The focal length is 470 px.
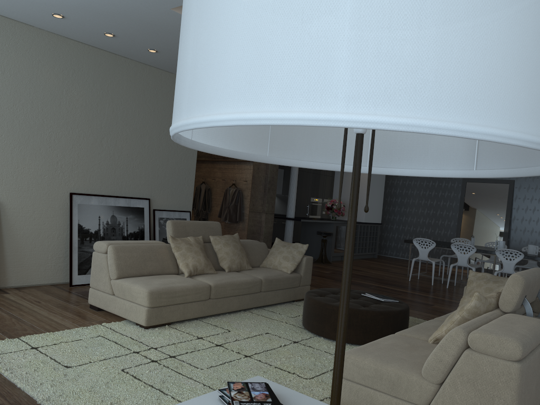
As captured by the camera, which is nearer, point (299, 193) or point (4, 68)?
point (4, 68)

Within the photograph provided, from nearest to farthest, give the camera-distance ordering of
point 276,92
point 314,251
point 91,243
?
point 276,92
point 91,243
point 314,251

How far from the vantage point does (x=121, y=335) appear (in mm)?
3937

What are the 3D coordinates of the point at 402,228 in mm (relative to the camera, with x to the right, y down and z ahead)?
(3662, 724, 12965)

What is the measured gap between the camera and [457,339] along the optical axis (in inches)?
96.4

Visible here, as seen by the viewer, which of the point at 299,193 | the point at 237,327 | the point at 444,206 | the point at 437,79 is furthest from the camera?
the point at 299,193

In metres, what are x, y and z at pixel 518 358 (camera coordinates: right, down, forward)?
(1.20, 0.76, 2.27)

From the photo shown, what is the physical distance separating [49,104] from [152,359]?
11.7ft

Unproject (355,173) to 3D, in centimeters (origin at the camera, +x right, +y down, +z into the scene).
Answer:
(16, -5, 88)

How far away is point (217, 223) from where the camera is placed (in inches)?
227

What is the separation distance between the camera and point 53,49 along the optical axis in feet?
18.1

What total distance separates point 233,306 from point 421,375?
2.71 metres

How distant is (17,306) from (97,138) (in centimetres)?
235

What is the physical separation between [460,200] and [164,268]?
30.6ft

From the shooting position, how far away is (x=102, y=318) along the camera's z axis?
4.45 meters

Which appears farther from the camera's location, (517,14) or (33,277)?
(33,277)

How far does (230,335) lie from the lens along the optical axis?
4.21 meters

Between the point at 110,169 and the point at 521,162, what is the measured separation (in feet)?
19.3

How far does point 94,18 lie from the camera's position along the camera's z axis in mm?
4889

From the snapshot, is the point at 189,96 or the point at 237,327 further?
the point at 237,327

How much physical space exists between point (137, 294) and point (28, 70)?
9.87 feet

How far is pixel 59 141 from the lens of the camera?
18.5 feet

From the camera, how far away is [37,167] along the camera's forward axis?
18.0 ft
